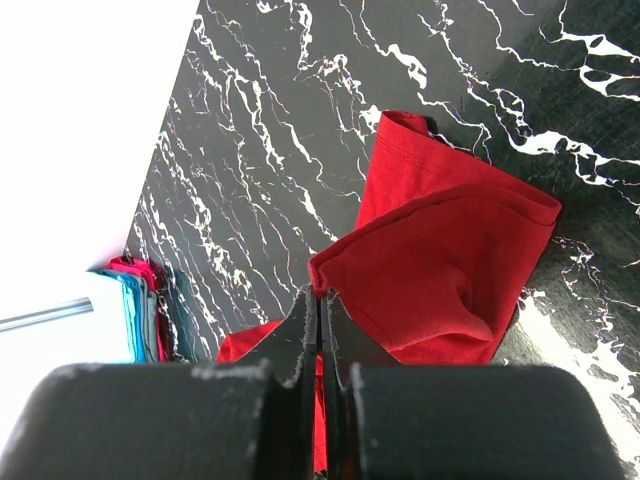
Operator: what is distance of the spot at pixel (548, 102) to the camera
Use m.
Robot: 0.257 m
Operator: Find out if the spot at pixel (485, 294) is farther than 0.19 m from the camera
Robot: yes
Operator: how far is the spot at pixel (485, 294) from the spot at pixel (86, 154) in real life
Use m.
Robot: 0.656 m
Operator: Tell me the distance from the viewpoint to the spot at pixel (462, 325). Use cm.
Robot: 23.6 cm
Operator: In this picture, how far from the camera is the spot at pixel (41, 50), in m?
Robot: 0.487 m
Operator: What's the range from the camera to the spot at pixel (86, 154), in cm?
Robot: 64.6 cm
